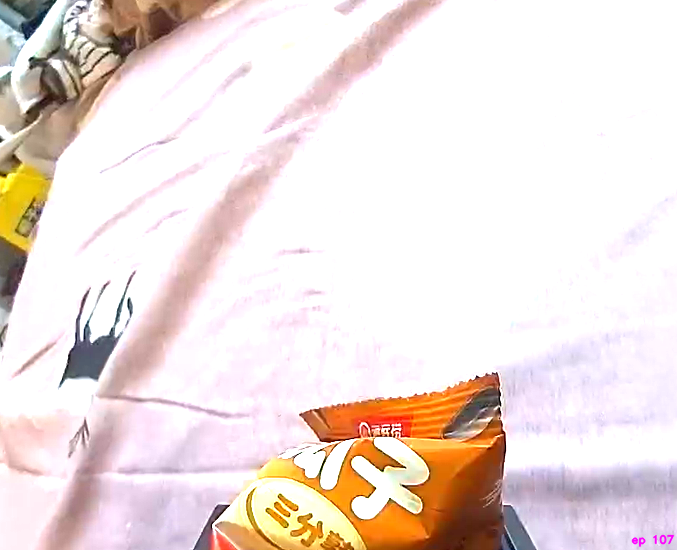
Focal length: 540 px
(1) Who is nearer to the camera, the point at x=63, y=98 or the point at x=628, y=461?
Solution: the point at x=628, y=461
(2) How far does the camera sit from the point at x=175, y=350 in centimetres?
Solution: 23.3 centimeters
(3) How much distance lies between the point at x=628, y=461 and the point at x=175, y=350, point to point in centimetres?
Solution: 18.9 centimeters
